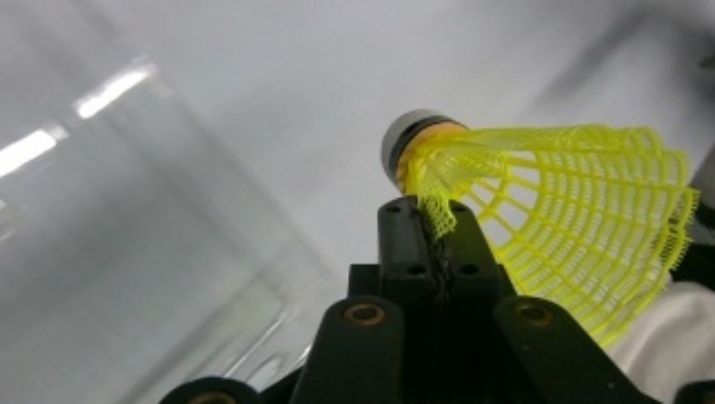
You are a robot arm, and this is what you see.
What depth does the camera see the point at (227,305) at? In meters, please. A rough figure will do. About 0.25 meters.
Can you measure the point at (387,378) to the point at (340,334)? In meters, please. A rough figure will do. About 0.01 meters.
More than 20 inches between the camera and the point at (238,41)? No.
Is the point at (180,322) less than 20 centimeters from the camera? No.
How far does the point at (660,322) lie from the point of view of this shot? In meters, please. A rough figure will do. About 0.41 meters.
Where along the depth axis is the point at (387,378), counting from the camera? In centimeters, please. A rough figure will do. About 6 centimeters.
